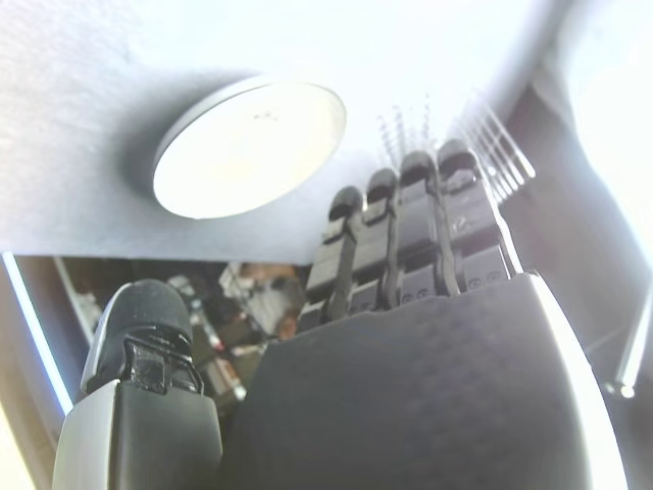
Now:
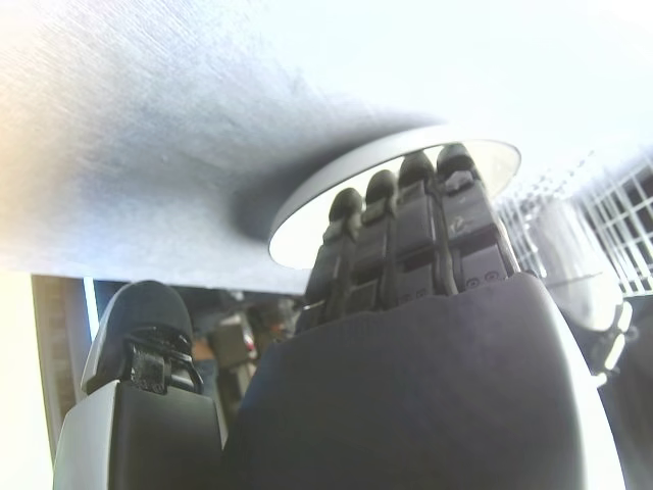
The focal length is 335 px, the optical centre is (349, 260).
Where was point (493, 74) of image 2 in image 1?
[290, 30]
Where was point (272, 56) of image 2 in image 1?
[100, 38]
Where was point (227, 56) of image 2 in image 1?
[65, 42]
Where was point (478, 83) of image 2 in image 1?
[282, 38]
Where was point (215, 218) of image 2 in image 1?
[107, 181]
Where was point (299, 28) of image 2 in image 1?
[111, 15]
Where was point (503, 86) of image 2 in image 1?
[306, 39]
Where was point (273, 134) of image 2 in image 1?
[127, 97]
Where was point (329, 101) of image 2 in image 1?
[161, 66]
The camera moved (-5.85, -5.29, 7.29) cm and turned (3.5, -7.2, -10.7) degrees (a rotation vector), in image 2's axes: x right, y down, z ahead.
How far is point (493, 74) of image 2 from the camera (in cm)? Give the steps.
Match in image 1: (290, 30)
Lens distortion: small
Corrected for the turn = (290, 30) rotated by (-3.5, 7.2, 10.7) degrees = (374, 57)
Disparity in x = 374 - 493 = -119 px
Pixels from centre = 374 - 349 = 25 px
Depth = (focal length * move right - pixels from centre * move ahead) / disparity = (335 * (-5.85) - 25 * 7.29) / (-119) = (-1959.75 - 182.25) / (-119) = -2142 / (-119) = 18.0 cm
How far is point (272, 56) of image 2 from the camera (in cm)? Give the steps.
Match in image 1: (100, 38)
Lens distortion: small
Corrected for the turn = (100, 38) rotated by (-3.5, 7.2, 10.7) degrees = (205, 47)
Disparity in x = 205 - 272 = -67 px
Pixels from centre = 205 - 349 = -144 px
Depth = (focal length * move right - pixels from centre * move ahead) / disparity = (335 * (-5.85) - (-144) * 7.29) / (-67) = (-1959.75 - (-1049.76)) / (-67) = -909.99 / (-67) = 13.6 cm
